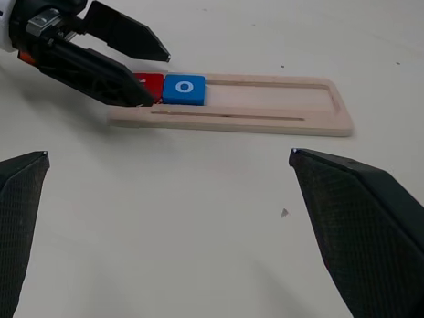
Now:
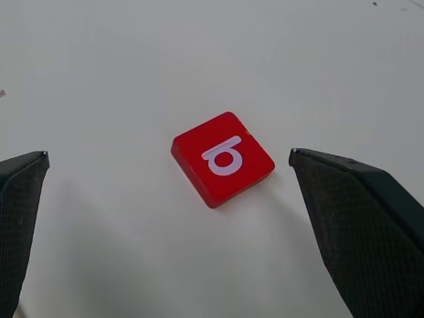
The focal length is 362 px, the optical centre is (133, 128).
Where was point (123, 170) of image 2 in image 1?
hidden
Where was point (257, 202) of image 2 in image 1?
out of view
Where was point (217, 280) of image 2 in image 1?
out of view
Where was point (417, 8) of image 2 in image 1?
out of view
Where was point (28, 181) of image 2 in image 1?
on the gripper
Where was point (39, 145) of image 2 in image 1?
hidden
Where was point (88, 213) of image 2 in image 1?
hidden
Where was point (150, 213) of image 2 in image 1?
out of view
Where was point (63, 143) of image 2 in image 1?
hidden
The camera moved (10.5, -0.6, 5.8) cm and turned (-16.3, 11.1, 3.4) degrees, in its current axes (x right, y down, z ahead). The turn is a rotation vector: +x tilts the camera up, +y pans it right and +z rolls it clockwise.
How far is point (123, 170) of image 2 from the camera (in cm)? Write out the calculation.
Same point in image 1: hidden, so can't triangulate
Estimated depth ≈ 14.3 cm
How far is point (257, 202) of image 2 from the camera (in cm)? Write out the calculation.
Same point in image 1: out of view, so can't triangulate
Estimated depth ≈ 14.0 cm
